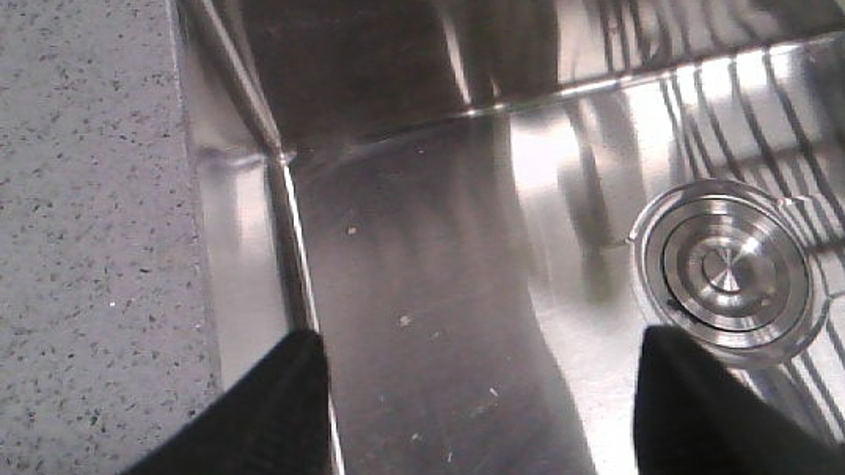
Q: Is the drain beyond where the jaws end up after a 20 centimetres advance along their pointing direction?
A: yep
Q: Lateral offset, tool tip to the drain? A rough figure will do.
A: 17 centimetres to the right
